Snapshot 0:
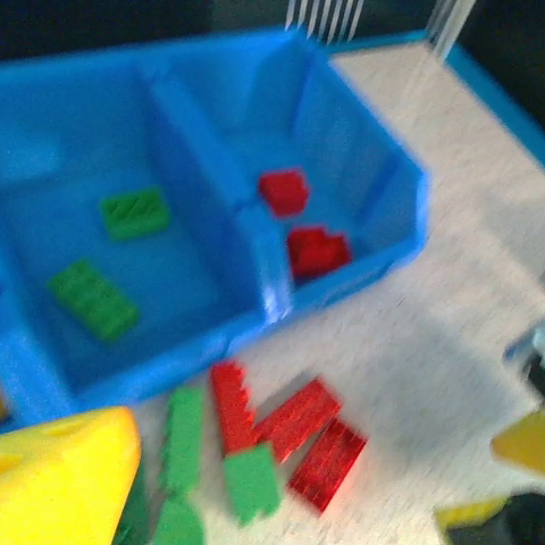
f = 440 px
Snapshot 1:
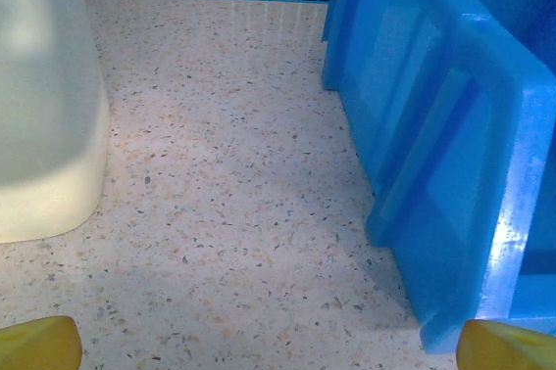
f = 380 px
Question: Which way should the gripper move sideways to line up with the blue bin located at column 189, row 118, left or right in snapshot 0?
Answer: left

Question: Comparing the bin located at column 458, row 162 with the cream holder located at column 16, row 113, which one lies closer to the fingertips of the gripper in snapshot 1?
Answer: the bin

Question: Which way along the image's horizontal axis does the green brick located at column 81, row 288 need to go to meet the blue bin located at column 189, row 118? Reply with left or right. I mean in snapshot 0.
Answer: right

